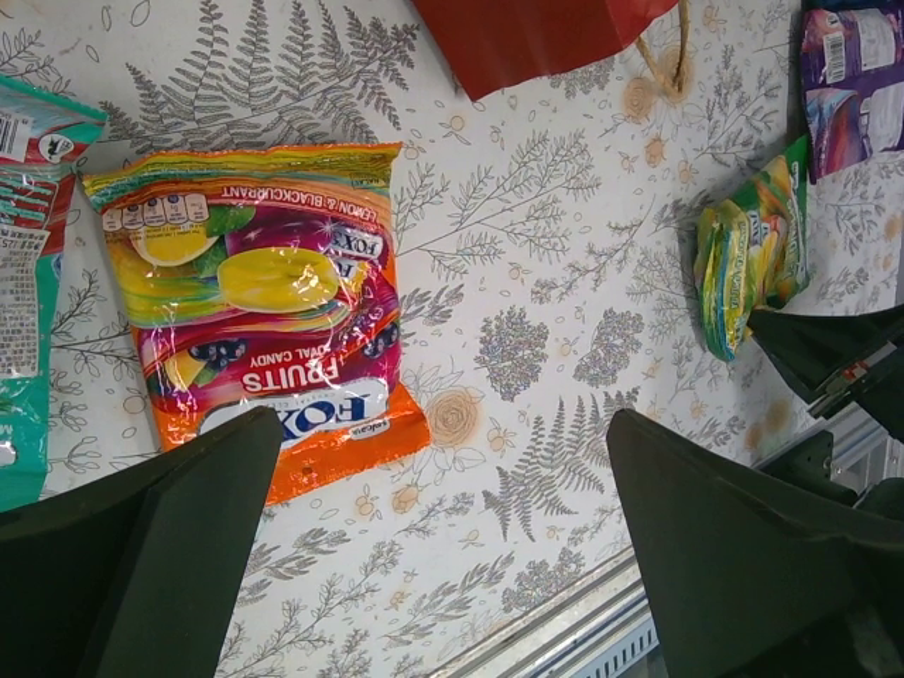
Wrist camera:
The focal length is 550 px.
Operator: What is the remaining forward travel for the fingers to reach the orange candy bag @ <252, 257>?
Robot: 4.1 in
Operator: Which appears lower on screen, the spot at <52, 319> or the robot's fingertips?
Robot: The robot's fingertips
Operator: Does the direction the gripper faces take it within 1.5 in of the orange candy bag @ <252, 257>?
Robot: No
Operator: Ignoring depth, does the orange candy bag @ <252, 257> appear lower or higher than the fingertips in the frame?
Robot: Higher
